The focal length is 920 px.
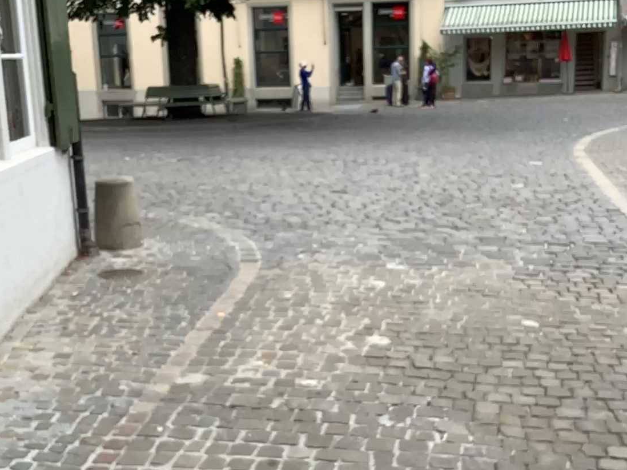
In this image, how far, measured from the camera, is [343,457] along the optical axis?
10.5ft

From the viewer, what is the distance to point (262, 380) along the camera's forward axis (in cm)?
394

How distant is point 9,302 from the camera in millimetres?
4643

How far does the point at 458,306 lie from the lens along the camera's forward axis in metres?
4.88

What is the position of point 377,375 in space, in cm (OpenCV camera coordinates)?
(28, 61, 398)

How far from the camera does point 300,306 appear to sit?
4925mm

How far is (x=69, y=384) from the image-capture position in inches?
153

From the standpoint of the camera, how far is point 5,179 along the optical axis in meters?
4.76

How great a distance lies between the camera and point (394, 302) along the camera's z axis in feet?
16.3

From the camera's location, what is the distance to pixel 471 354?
13.8 ft

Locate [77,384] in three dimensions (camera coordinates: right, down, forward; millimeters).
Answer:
(-997, 633, 3881)
